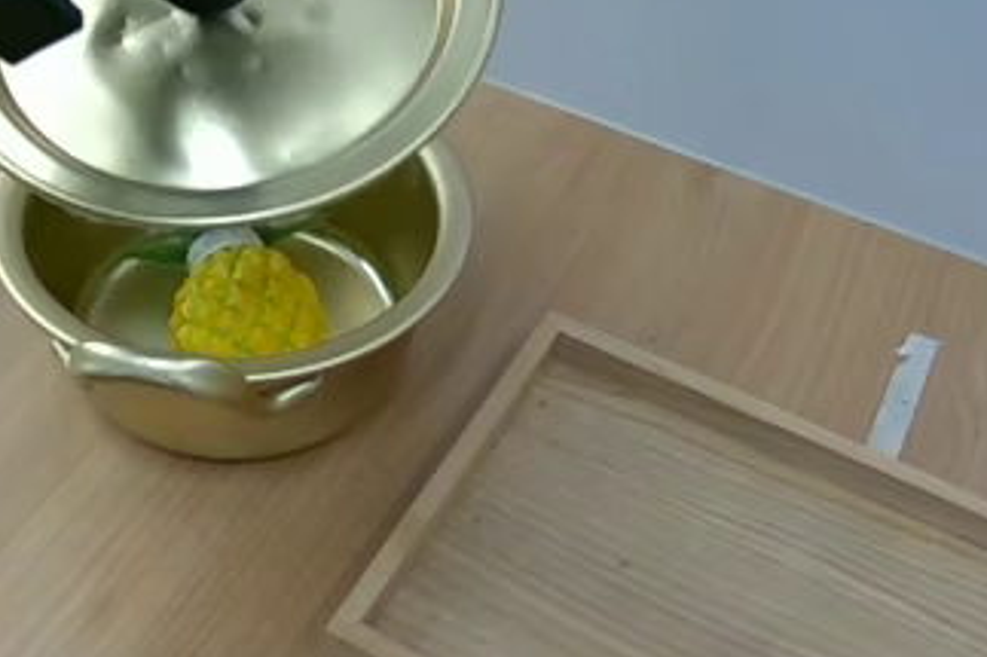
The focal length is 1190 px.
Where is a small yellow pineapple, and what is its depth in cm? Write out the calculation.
Location: (249, 304)
Edges: (178, 291), (316, 291)
Apparent size = 316 − 178 = 138 px
Real size ≈ 4.7 cm
Distance from the camera = focal length × real size ÷ apparent size = 1190 × 4.7 ÷ 138 = 40.5 cm
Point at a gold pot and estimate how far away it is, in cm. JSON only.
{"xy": [383, 255], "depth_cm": 46.9}
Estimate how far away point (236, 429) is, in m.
0.397
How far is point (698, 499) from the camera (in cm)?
41.0
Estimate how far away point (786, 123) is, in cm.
50.6
